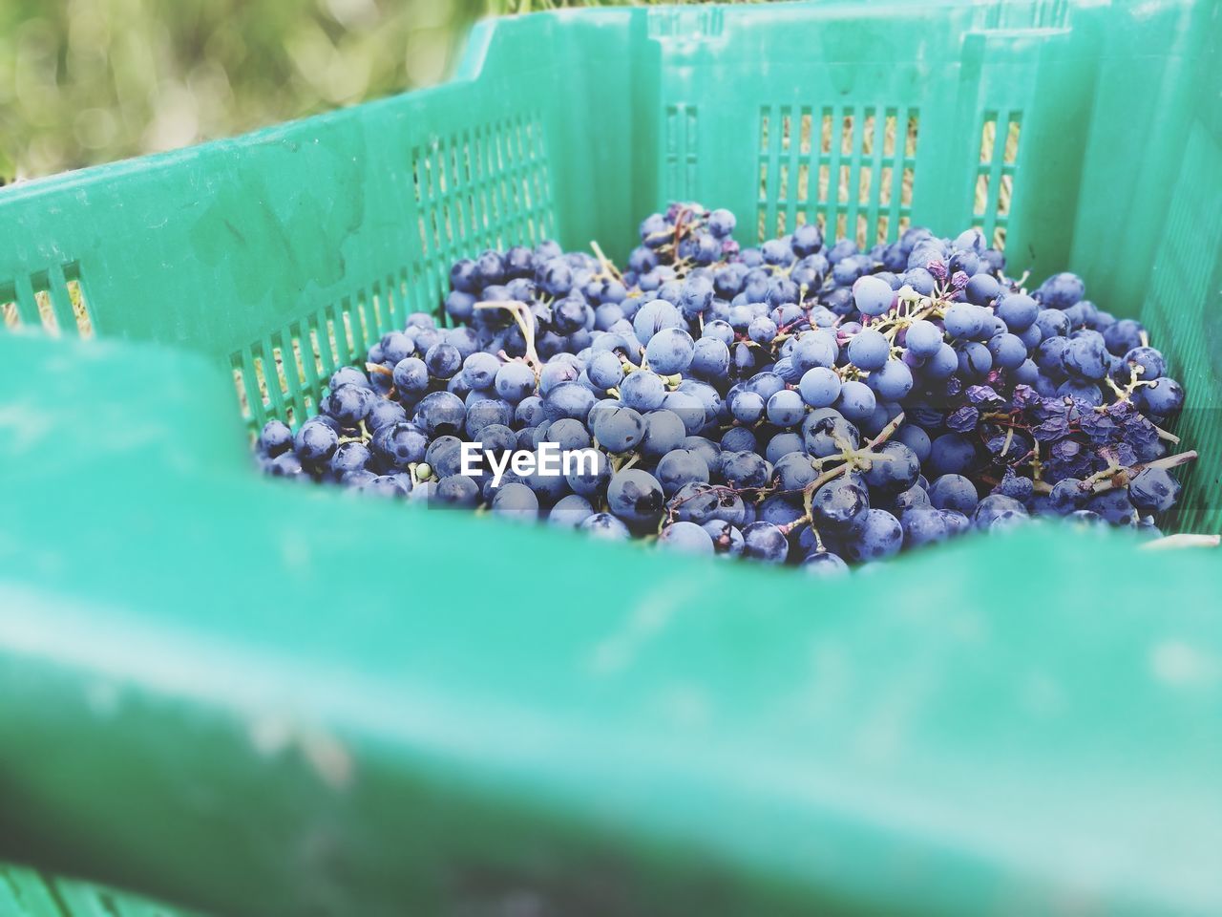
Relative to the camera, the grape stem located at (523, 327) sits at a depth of 45.8 cm.
